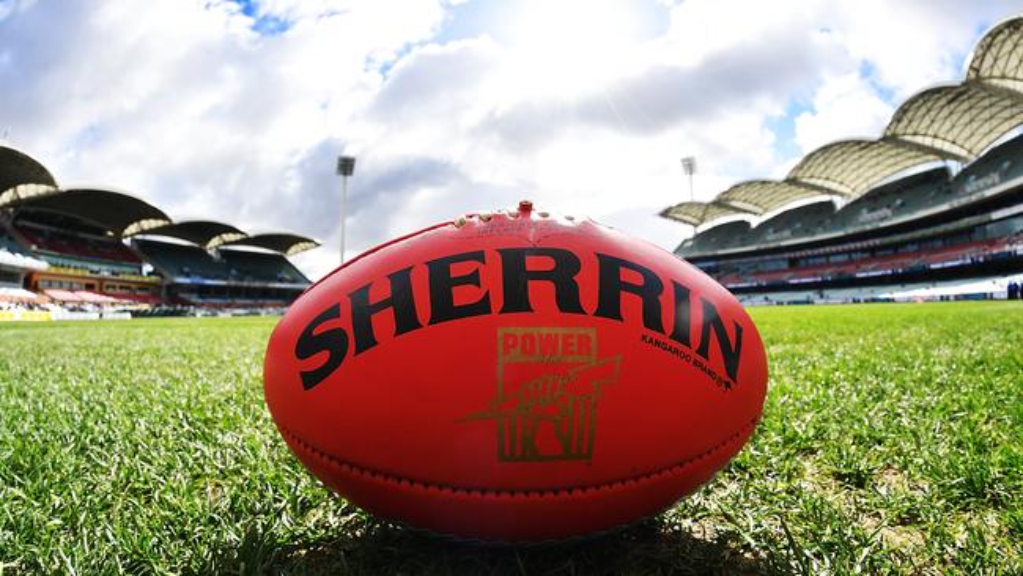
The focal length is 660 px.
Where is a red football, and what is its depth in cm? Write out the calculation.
Position in the image: (515, 376)
Opposite edges: (265, 381), (765, 376)
Span in the image = √((765 - 265)² + (381 - 376)²) = 500 px
Physical span ≈ 27.5 cm
Depth = focal length · physical span / span in the image = 660 · 27.5 / 500 = 36.3 cm
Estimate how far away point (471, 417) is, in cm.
35.8
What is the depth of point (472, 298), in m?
0.362
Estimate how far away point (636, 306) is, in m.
0.364
